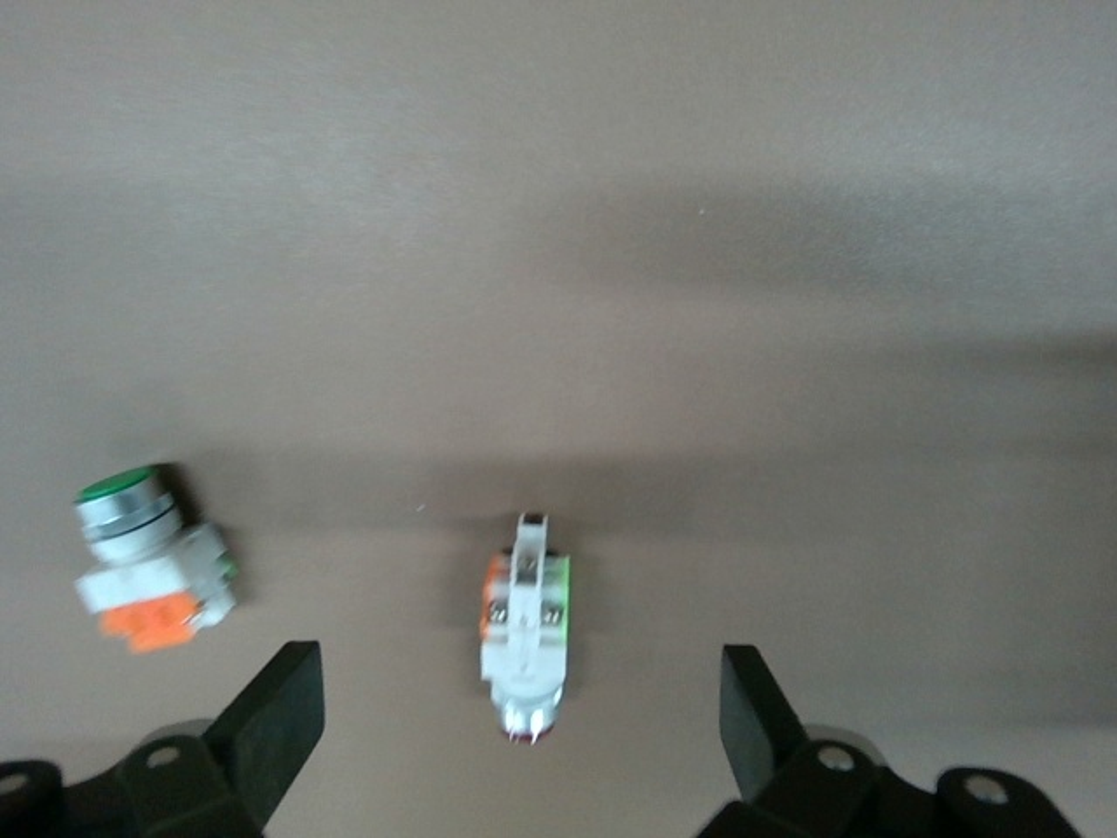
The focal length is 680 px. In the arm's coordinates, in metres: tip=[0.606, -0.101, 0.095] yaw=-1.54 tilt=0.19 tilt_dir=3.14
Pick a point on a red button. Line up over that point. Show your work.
Red button: at (524, 627)
Where the gripper would land: (536, 532)
Error right in the picture ≈ -0.005 m
Error up in the picture ≈ -0.027 m
Picture right, in the arm's axes = (cos(yaw), sin(yaw)) = (cos(-1.54), sin(-1.54)) = (0.031, -1.000)
Picture up, in the arm's axes = (-sin(yaw), cos(yaw)) = (1.000, 0.031)
Move = error right × picture right + error up × picture up = -0.005 × (0.031, -1.000) + (-0.027) × (1.000, 0.031) = (-0.027, 0.004) m
New position = tip + move = (0.606, -0.101) + (-0.027, 0.004) = (0.579, -0.097) m
Length of the move = √((-0.027)² + 0.004²) = 0.027 m
Already lined up (within 0.02 m)? 0.027 ≥ 0.02, so no
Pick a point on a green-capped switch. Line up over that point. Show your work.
Green-capped switch: at (149, 564)
Where the gripper would land: (536, 532)
Error right in the picture ≈ -0.137 m
Error up in the picture ≈ -0.005 m
Picture right, in the arm's axes = (cos(yaw), sin(yaw)) = (cos(-1.54), sin(-1.54)) = (0.031, -1.000)
Picture up, in the arm's axes = (-sin(yaw), cos(yaw)) = (1.000, 0.031)
Move = error right × picture right + error up × picture up = -0.137 × (0.031, -1.000) + (-0.005) × (1.000, 0.031) = (-0.009, 0.137) m
New position = tip + move = (0.606, -0.101) + (-0.009, 0.137) = (0.597, 0.036) m
Length of the move = √((-0.009)² + 0.137²) = 0.137 m
Already lined up (within 0.02 m)? 0.137 ≥ 0.02, so no
